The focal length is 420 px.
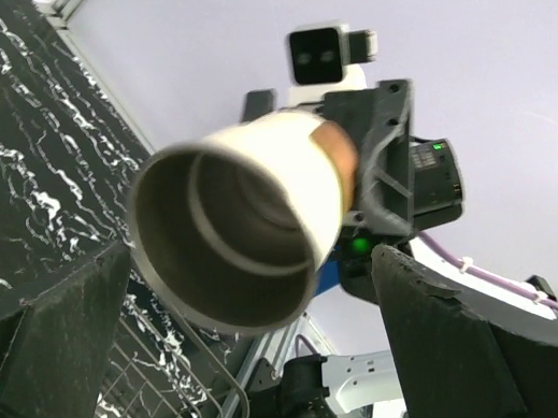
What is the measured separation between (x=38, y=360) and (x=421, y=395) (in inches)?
3.51

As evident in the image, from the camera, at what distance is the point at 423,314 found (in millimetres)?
107

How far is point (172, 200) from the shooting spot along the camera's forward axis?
175 mm

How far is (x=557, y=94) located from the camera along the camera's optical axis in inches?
26.06

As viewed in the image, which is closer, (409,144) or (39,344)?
(39,344)

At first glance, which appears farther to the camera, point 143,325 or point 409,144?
point 143,325

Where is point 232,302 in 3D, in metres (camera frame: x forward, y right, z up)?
(0.175, -0.019, -0.039)

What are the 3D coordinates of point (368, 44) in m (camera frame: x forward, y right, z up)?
(0.306, 0.065, 0.120)

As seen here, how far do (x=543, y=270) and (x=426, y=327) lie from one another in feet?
2.630

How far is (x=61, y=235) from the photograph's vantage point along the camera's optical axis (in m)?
0.531

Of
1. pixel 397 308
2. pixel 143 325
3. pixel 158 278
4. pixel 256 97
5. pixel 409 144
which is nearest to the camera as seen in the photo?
pixel 397 308

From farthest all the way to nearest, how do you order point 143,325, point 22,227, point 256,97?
1. point 143,325
2. point 22,227
3. point 256,97

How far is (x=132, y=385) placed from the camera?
20.05 inches

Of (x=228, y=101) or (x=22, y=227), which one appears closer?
(x=22, y=227)

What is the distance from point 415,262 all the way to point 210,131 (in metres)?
0.740

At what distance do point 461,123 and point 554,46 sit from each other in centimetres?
16.4

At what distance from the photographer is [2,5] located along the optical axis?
64.8 cm

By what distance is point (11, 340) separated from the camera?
72 mm

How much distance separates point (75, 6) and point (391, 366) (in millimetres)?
847

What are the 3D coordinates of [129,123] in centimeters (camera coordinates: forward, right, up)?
(77.7, -28.4, 16.3)

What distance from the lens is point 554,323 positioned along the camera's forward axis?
0.277ft

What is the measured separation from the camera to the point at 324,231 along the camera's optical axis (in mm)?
150
